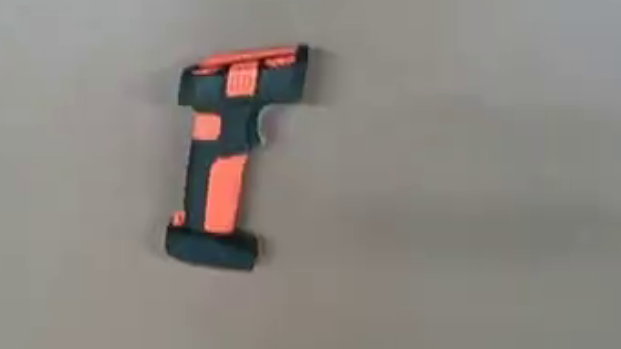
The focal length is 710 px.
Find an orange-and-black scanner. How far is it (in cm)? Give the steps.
Pixel: (226, 89)
Edge pixels: (219, 265), (246, 50)
Size in pixels = sqrt((246 - 219)**2 + (265 - 50)**2) = 217 px
Physical size ~ 18.3 cm
Depth = focal length * physical size / size in pixels = 710 * 18.3 / 217 = 59.9 cm
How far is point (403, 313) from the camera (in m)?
0.630
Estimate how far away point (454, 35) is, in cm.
58.9
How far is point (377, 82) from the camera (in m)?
0.596
